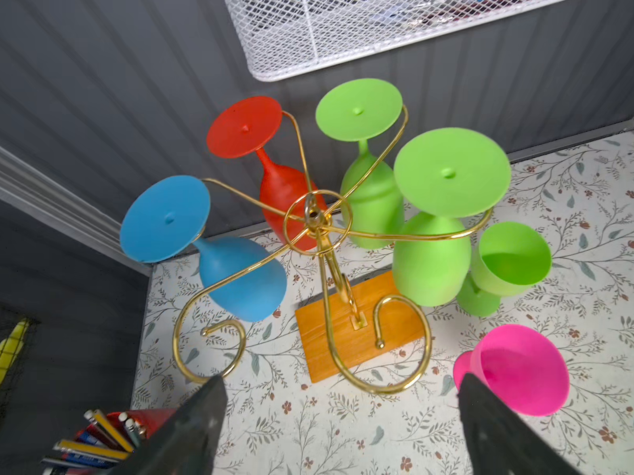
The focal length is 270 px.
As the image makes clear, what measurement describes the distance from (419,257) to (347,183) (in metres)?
0.109

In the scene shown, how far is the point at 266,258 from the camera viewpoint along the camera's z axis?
0.216m

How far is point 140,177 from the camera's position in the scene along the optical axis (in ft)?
1.678

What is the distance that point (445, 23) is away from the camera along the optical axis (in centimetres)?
24.4

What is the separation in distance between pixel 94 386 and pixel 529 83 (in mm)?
933

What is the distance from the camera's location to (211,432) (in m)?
0.087

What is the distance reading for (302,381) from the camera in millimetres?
462

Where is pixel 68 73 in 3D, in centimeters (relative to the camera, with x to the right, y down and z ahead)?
(-30.7, -19.3, 36.7)

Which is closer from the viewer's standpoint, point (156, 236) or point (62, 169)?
point (156, 236)

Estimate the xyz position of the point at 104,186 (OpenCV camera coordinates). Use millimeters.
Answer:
(-378, -86, 519)

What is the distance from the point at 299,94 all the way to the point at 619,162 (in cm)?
66.1

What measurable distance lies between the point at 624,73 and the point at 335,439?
81.3 cm

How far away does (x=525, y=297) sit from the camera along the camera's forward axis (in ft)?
1.413

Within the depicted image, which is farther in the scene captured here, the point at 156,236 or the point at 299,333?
the point at 299,333

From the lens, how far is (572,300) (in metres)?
0.410

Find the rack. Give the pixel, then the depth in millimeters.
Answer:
(316, 218), 206 millimeters

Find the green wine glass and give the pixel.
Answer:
(432, 254)

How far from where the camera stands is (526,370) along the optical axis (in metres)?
0.300

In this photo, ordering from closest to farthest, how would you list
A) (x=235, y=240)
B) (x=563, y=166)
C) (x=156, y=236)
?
(x=156, y=236) → (x=235, y=240) → (x=563, y=166)
